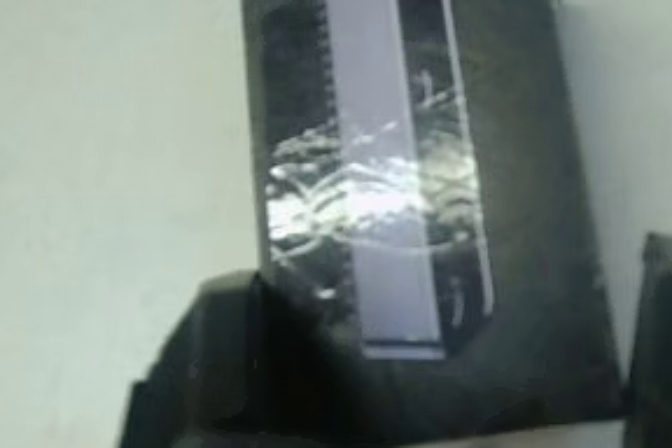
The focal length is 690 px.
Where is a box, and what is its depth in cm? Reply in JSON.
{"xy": [430, 250], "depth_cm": 10.4}
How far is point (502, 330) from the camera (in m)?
0.098
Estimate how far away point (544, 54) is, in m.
0.107
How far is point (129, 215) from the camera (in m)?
0.160
